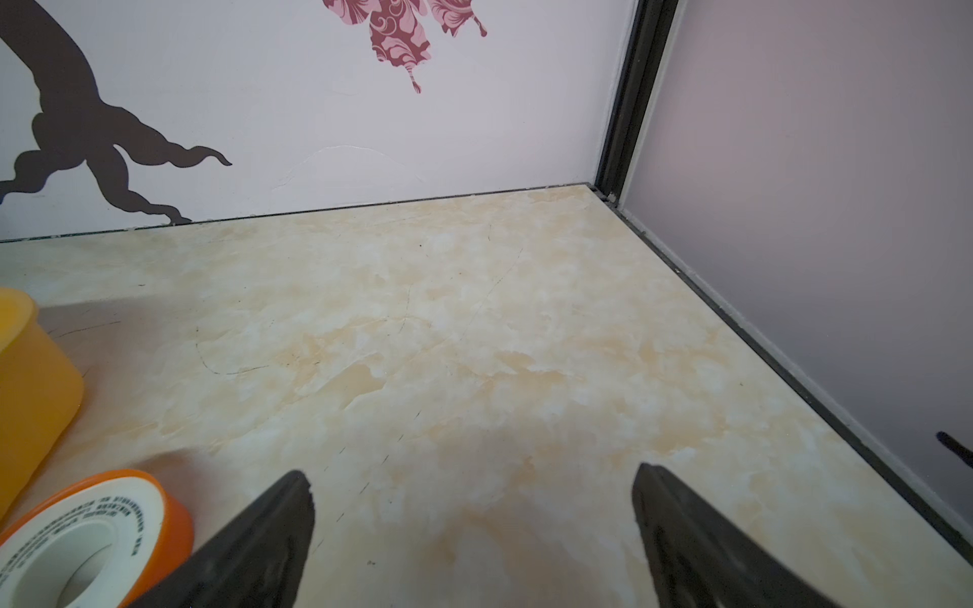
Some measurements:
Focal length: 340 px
The gripper should point straight at the orange-and-white roll. How far must it move in each in-plane direction? Answer in cm.
Answer:
17.2 cm to the left / 7.7 cm down
Tell me the distance from the camera to the orange-and-white roll. Answer in cm.
Answer:
Approx. 15.8 cm
